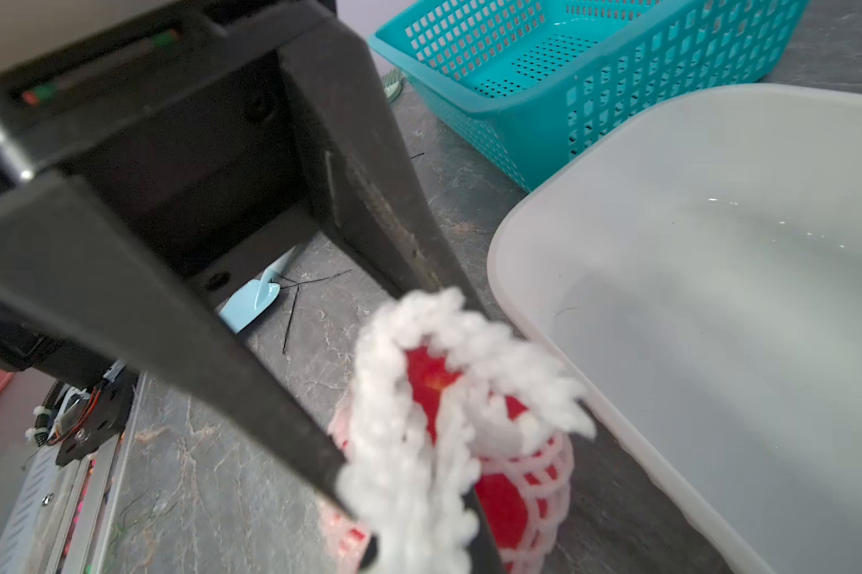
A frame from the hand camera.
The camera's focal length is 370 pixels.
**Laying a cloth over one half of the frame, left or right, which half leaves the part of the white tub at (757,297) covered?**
right

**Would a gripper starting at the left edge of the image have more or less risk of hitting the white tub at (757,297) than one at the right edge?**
less

